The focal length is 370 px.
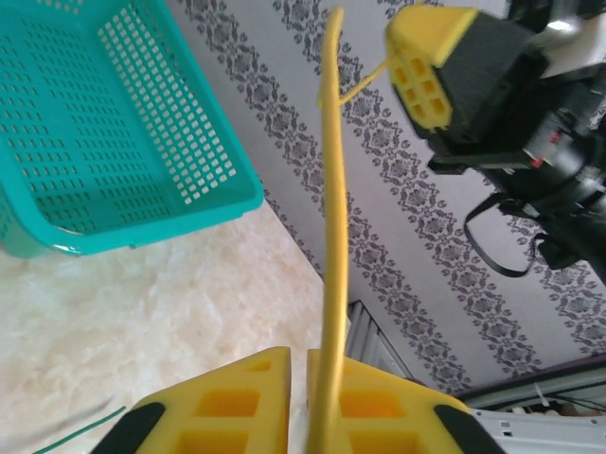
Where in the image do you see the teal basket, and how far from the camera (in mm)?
[161,132], 455 mm

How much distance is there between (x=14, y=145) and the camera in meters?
0.331

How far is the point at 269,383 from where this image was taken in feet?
0.235

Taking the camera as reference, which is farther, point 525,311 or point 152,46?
point 525,311

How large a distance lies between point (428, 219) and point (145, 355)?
49.1 centimetres

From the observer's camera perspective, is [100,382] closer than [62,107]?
Yes

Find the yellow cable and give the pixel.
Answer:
[334,283]

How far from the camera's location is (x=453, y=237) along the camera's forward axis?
0.639 m

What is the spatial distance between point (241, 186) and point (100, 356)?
0.727ft

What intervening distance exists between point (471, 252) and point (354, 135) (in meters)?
0.283

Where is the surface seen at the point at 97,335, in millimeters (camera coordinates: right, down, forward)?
(-171, 90, 317)

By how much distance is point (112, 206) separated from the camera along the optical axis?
383 millimetres

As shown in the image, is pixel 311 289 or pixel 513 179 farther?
pixel 311 289

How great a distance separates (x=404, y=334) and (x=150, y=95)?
24.30 inches

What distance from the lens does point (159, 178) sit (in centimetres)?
45.3

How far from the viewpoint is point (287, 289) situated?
569mm

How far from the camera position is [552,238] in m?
0.246

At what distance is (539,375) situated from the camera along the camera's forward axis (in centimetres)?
66.6

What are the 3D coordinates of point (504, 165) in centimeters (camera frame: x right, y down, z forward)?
(10.7, -3.3, 19.0)
